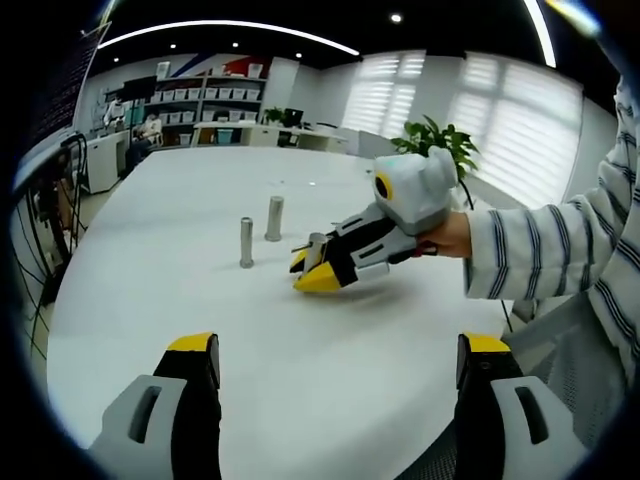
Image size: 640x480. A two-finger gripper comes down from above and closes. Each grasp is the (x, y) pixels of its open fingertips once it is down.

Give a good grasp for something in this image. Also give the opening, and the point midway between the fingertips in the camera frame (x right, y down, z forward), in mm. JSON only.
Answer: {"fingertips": [[238, 257], [255, 230]], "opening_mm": 59, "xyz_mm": [-103, -2, 235]}

